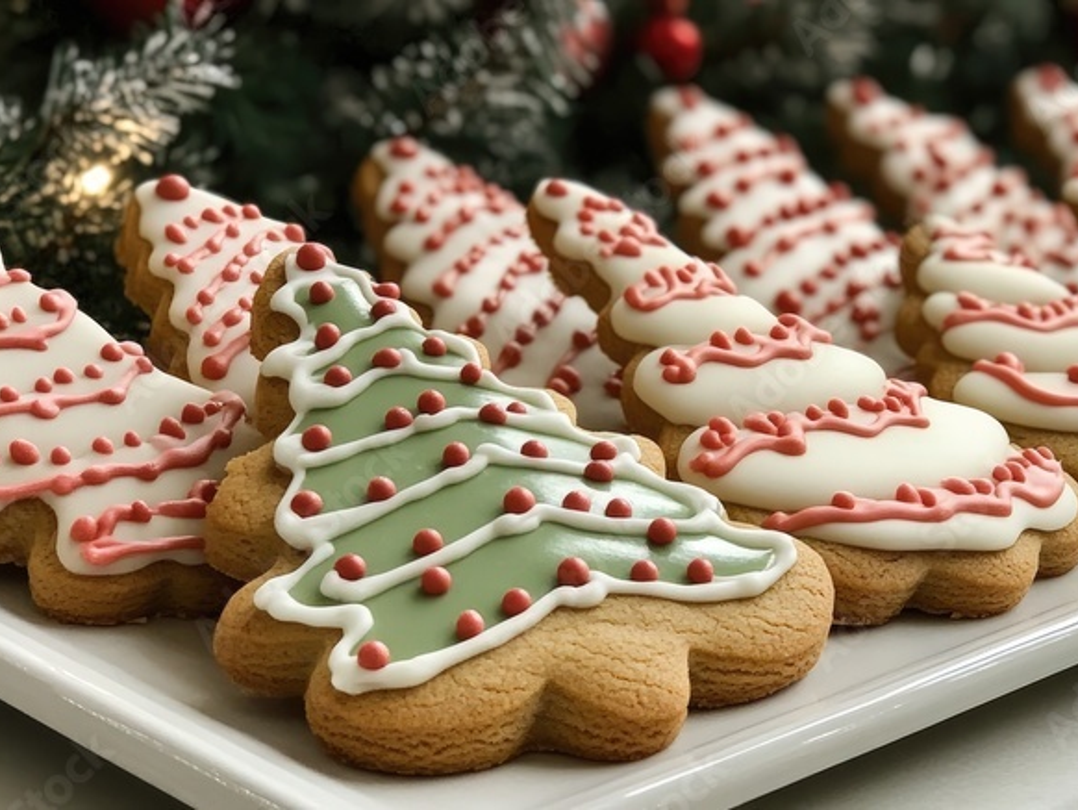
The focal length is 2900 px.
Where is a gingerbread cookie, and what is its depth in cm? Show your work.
Pixel: (482, 556)
Opposite edges: (271, 445), (760, 696)
Apparent size = sqrt((760 - 271)^2 + (696 - 445)^2) = 550 px
True size ≈ 7.5 cm
Distance = focal length * true size / apparent size = 2900 * 7.5 / 550 = 39.5 cm
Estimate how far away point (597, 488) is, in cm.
40.8
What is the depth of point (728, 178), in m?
0.569
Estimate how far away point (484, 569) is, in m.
0.391
